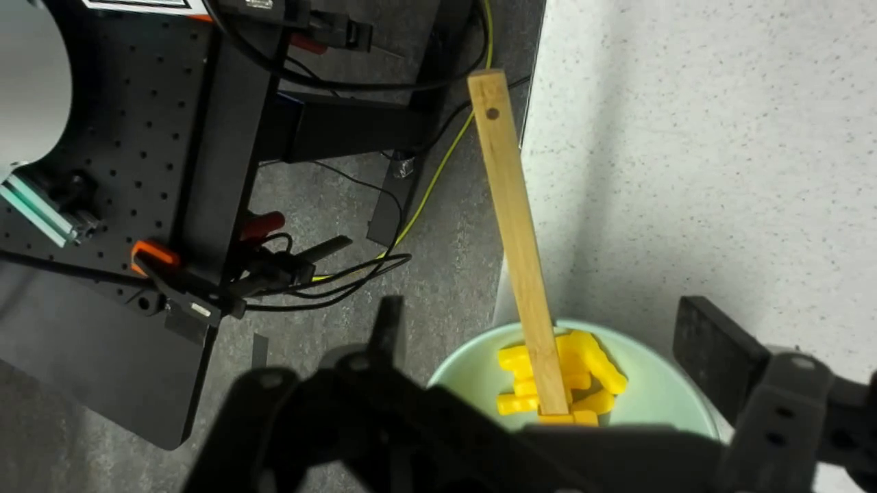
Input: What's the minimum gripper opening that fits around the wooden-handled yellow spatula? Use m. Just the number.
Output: 0.016
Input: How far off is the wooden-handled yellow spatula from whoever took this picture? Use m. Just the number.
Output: 0.239
